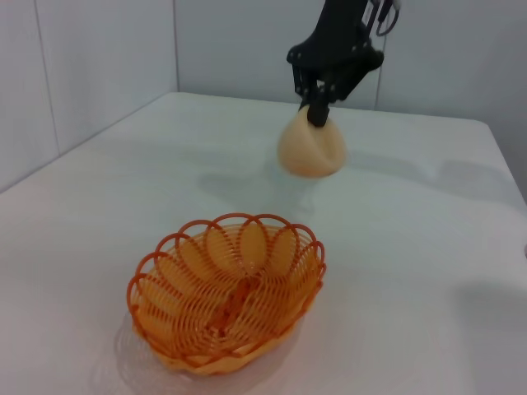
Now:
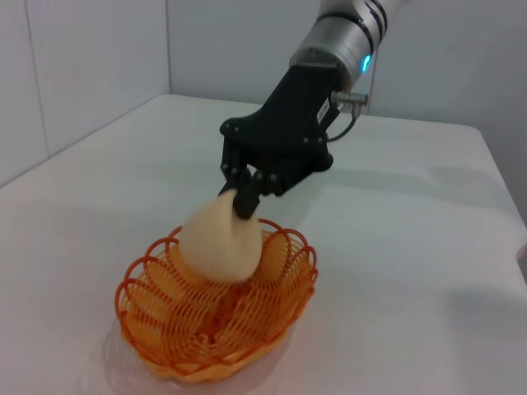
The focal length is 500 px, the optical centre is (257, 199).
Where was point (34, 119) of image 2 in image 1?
[44, 118]
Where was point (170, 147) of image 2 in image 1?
[178, 145]
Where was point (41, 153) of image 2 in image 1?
[52, 151]
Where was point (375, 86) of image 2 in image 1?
[383, 82]
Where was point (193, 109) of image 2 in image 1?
[201, 106]
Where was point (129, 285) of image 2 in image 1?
[141, 279]
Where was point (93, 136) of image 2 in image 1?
[102, 134]
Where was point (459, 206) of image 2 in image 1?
[467, 200]
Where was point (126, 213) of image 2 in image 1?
[136, 210]
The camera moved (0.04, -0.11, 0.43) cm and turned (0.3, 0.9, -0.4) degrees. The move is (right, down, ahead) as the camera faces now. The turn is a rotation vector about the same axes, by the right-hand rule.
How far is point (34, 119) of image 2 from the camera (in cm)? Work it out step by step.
Same point in image 1: (44, 118)
Lens distortion: small
Corrected for the turn = (44, 118) rotated by (-0.3, -0.9, 0.4) degrees = (35, 119)
Disparity in x = 35 - 34 = 1 px, too small to triangulate
Estimated depth ≈ 58.2 cm
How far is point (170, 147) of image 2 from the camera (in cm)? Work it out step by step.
Same point in image 1: (178, 145)
Lens distortion: small
Corrected for the turn = (178, 145) rotated by (-0.3, -0.9, 0.4) degrees = (170, 147)
Disparity in x = 170 - 170 = 0 px, too small to triangulate
Estimated depth ≈ 68.0 cm
